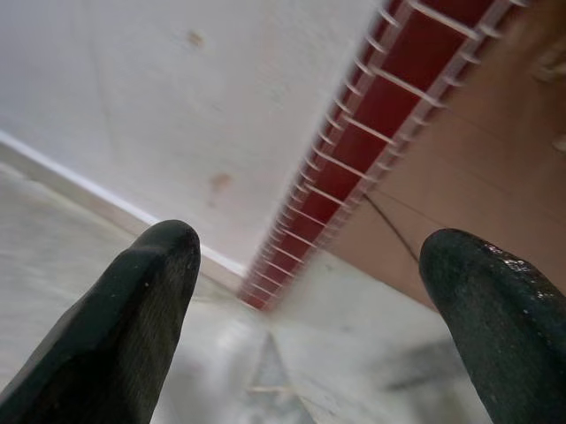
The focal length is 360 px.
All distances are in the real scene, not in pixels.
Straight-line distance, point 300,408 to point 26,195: 0.714 m.
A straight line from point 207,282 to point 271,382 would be 0.236 m long.
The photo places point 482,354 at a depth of 0.074 m.
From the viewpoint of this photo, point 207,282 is 0.755 m away.
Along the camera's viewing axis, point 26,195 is 0.760 m out.
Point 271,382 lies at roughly 0.695 m from the camera.
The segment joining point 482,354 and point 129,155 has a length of 0.590 m.
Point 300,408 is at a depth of 0.686 m.
